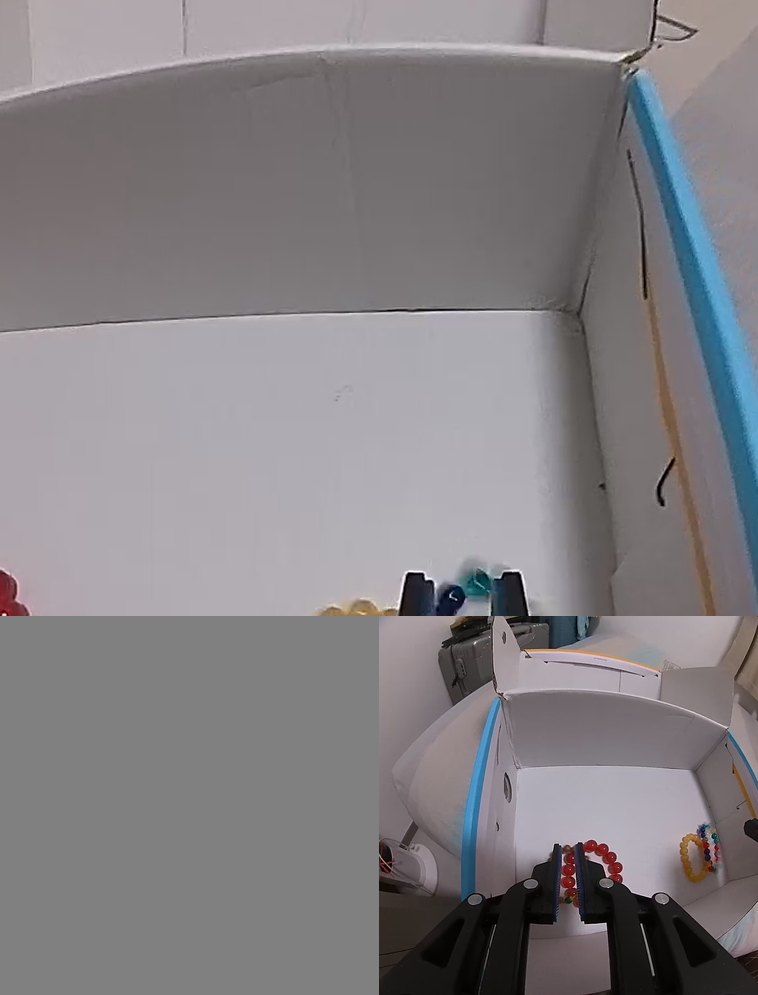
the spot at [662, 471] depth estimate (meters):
0.162
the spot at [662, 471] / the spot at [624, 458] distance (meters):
0.038
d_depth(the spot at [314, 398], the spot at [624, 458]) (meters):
0.064
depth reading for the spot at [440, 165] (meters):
0.229
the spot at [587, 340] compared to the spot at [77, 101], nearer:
spot at [77, 101]
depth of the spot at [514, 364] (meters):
0.265
